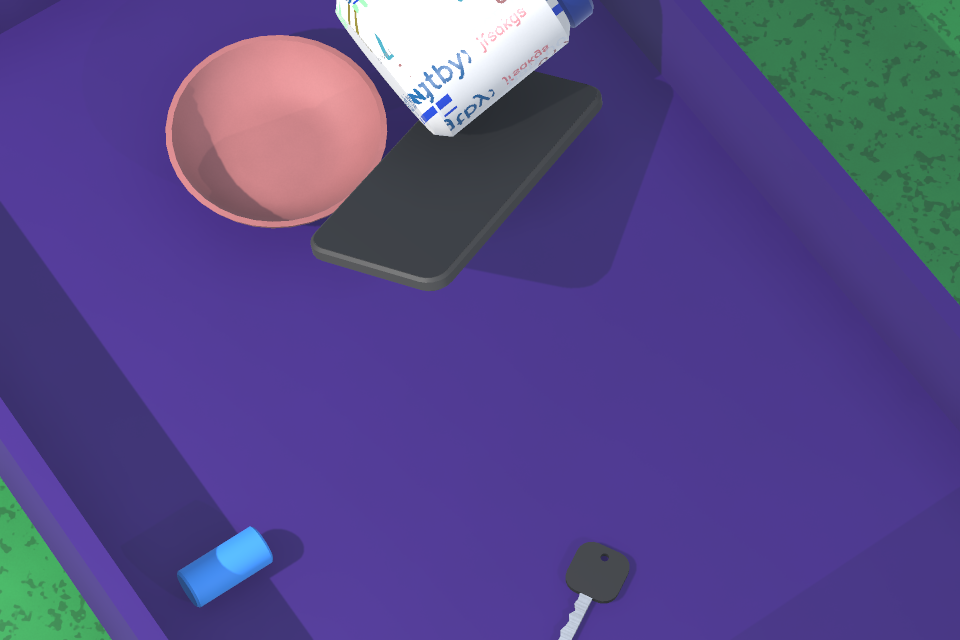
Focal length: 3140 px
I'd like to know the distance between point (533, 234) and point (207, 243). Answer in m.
Straight line: 0.16 metres.

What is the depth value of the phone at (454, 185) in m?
Roughly 1.51 metres.

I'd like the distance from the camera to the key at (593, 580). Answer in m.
Approximately 1.46 metres.

